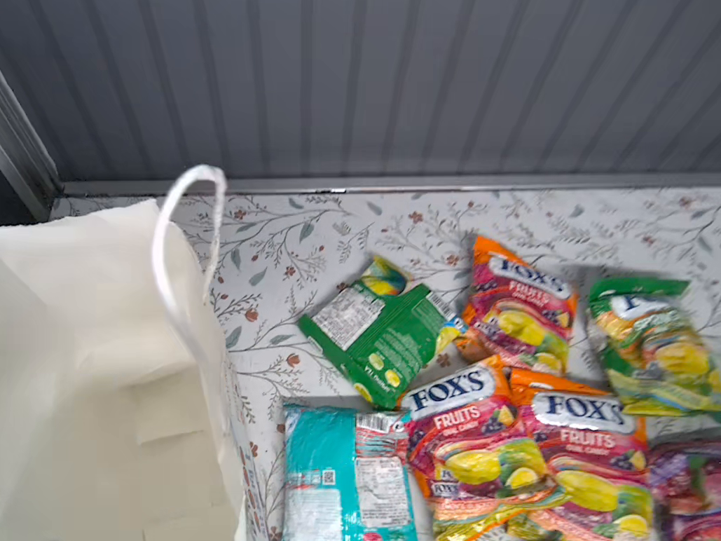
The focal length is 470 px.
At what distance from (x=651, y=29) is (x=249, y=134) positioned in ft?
1.557

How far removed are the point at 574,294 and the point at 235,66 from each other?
46.8 cm

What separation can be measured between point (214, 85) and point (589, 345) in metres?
0.528

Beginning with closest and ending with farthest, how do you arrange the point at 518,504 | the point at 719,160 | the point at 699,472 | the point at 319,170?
1. the point at 518,504
2. the point at 699,472
3. the point at 319,170
4. the point at 719,160

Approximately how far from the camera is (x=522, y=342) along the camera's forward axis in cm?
53.3

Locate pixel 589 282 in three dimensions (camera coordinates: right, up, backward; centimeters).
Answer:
(27.8, -1.7, -63.1)

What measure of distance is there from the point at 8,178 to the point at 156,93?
9.05 inches

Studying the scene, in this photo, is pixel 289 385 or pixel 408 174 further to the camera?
pixel 408 174

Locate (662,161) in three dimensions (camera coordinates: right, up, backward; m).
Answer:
(0.427, 0.144, -0.758)

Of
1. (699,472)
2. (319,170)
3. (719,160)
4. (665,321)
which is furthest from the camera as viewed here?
(719,160)

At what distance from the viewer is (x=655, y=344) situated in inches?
21.24

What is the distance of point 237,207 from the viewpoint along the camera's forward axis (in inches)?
25.00

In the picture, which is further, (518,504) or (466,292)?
(466,292)

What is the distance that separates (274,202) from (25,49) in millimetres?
329

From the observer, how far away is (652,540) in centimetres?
47.7

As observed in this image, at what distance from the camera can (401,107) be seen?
0.627m

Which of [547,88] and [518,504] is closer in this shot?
[518,504]

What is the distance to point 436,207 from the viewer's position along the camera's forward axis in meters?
0.670

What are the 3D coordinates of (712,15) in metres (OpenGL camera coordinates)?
(0.370, 0.253, -0.578)

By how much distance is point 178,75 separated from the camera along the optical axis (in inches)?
21.66

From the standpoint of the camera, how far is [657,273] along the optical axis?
0.650 metres

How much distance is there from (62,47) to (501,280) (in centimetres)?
55.6

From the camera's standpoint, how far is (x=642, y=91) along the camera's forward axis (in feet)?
2.134
